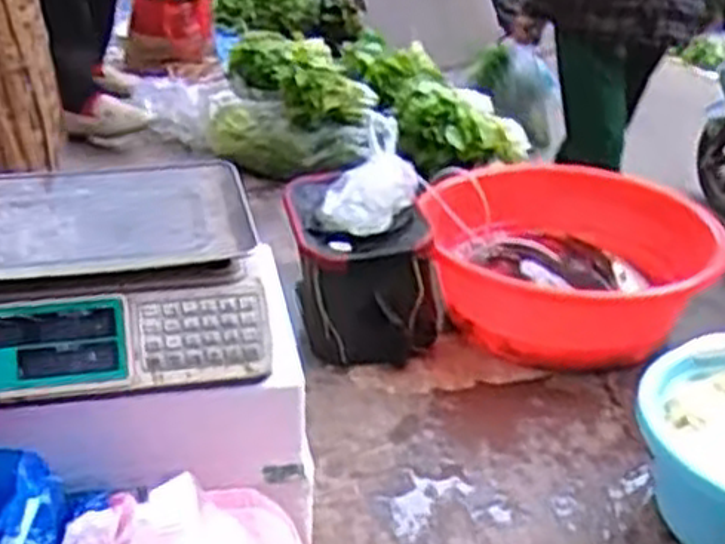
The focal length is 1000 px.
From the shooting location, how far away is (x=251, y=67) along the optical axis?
2.00m

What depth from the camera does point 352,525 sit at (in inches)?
47.17

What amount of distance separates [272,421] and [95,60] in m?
1.62

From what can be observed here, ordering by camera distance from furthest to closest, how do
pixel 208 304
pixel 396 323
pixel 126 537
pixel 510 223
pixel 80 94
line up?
1. pixel 80 94
2. pixel 510 223
3. pixel 396 323
4. pixel 208 304
5. pixel 126 537

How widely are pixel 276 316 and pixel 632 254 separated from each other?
33.82 inches

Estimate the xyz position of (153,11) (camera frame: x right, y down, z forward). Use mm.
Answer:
(-546, -681, 2597)

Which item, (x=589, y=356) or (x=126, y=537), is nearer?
(x=126, y=537)

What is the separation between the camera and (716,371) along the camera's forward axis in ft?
4.17

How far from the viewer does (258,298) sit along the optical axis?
39.09 inches

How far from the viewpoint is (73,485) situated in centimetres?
99.0

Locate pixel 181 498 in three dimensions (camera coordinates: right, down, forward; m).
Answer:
(-0.145, 0.182, 0.798)

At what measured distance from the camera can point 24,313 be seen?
3.127ft

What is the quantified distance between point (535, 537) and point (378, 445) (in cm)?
24.2

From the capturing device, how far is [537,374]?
57.62 inches

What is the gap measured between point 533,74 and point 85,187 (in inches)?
71.32

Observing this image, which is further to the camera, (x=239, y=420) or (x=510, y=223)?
(x=510, y=223)

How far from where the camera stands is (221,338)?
980mm

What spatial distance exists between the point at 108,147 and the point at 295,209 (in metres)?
0.79

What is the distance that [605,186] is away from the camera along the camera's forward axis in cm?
170.6

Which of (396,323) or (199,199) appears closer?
(199,199)

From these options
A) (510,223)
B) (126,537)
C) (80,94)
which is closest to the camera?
(126,537)

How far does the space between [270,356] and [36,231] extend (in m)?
0.31

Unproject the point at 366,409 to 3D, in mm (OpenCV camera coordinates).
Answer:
(6, 191, 1387)
